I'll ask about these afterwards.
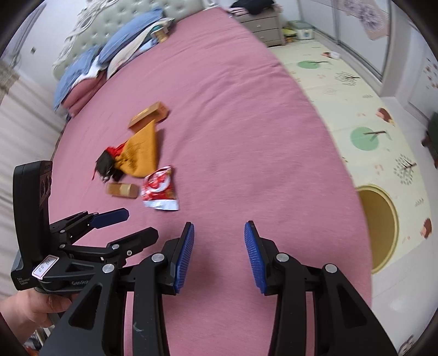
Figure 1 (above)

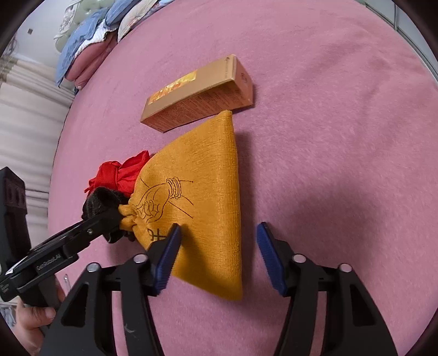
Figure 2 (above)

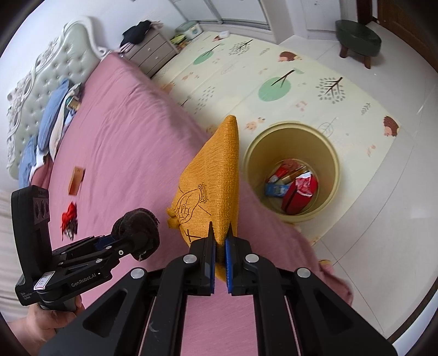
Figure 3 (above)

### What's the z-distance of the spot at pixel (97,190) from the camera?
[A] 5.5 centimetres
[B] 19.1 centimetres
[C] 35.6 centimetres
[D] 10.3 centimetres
C

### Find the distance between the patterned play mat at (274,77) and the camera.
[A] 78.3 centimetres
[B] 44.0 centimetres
A

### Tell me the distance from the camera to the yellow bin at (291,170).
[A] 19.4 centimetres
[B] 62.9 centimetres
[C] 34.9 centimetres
B

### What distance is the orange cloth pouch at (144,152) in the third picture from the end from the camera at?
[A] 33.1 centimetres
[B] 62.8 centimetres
A

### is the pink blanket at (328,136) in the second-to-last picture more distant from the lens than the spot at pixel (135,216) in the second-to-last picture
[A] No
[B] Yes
A

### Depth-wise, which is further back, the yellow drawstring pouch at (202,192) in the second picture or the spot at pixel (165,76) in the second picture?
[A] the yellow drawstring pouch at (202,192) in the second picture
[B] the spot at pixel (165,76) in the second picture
B

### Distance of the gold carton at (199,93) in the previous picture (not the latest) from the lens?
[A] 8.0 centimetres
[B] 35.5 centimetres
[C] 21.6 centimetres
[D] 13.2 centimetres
D

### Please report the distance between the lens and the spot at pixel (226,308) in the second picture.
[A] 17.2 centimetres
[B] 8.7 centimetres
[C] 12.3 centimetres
C

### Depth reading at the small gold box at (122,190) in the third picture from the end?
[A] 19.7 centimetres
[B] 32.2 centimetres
B

